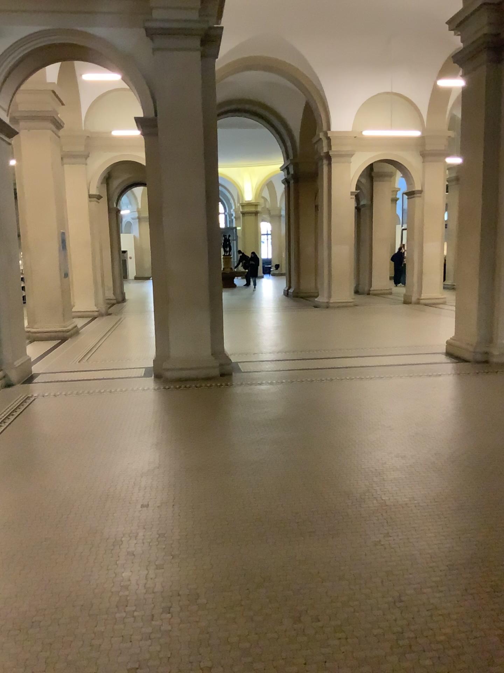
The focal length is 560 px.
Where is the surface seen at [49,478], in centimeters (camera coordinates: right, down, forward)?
(-140, 104, 386)

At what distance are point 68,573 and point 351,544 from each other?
144cm

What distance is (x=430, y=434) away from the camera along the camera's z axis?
179 inches

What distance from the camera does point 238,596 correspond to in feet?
8.25

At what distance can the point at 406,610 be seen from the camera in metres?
2.40

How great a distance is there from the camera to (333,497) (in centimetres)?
350

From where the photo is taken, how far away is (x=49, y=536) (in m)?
3.09

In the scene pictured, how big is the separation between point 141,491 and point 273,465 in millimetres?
958

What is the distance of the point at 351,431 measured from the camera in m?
4.68

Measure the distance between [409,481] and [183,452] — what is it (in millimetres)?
1687

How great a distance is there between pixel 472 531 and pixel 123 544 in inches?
74.6

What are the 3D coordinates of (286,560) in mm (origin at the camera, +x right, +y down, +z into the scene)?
(177, 1160, 2801)

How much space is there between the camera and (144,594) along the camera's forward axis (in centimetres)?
254

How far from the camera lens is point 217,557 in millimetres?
2836

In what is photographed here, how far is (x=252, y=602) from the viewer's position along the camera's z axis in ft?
8.13

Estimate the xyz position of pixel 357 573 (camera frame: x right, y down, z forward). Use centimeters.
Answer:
(51, 117, 267)
